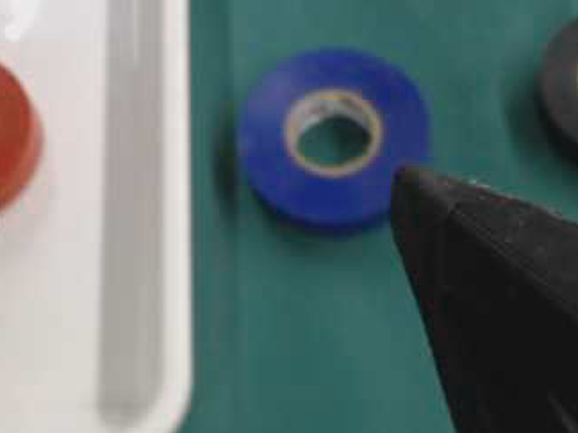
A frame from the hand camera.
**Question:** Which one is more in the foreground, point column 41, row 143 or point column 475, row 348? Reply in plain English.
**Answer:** Between point column 41, row 143 and point column 475, row 348, the one more in the foreground is point column 475, row 348.

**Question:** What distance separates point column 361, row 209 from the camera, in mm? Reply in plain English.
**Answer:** Point column 361, row 209 appears at a camera distance of 431 mm.

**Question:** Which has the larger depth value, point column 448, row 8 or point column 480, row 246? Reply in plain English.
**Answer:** Of point column 448, row 8 and point column 480, row 246, the one sitting further away is point column 448, row 8.

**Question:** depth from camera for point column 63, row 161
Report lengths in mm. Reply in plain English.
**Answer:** Point column 63, row 161 lies at roughly 466 mm from the camera.

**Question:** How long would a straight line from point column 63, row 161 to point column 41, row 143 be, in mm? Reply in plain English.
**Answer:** The real-world distance between point column 63, row 161 and point column 41, row 143 is approximately 12 mm.

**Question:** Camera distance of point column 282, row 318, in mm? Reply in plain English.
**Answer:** The depth at point column 282, row 318 is 437 mm.

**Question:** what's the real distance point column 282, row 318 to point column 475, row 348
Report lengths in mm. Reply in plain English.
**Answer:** From point column 282, row 318 to point column 475, row 348 it is 298 mm.

